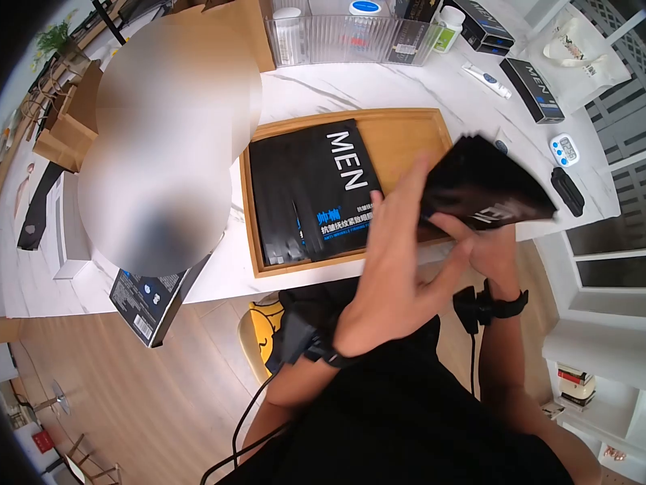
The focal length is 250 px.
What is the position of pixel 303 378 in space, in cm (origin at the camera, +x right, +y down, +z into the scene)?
(-2.8, 17.0, 27.9)

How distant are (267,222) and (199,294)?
13.3cm

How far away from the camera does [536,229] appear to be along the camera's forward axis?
0.995 ft

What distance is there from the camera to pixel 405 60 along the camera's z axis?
0.313 m

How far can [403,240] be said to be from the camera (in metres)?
0.186

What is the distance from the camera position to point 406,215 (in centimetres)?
18.3

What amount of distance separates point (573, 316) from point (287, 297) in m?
1.825

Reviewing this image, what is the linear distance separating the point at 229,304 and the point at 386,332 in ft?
3.457

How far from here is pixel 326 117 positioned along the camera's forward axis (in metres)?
0.291

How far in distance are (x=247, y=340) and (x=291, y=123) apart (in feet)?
1.734

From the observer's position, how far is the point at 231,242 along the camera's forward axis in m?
0.298

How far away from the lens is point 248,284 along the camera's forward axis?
11.55 inches

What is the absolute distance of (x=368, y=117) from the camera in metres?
0.294

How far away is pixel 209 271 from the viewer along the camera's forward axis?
0.970 feet

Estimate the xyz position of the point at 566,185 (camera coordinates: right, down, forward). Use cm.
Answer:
(45.1, -11.5, 28.6)

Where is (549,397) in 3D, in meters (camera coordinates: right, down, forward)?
(1.432, 1.008, 0.847)
